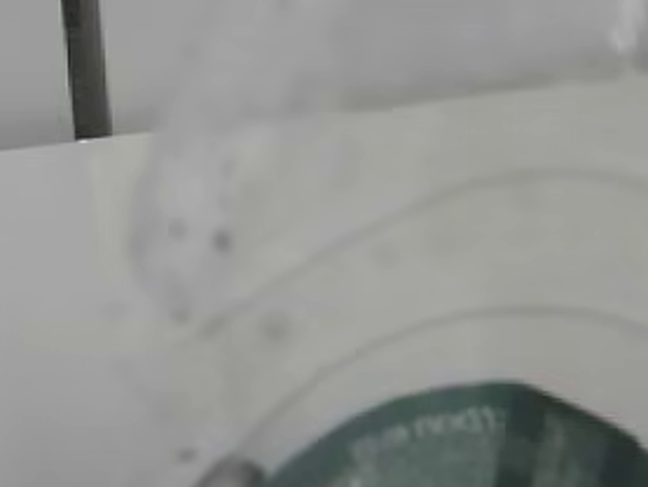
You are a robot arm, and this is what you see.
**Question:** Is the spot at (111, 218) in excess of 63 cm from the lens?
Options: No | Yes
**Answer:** No

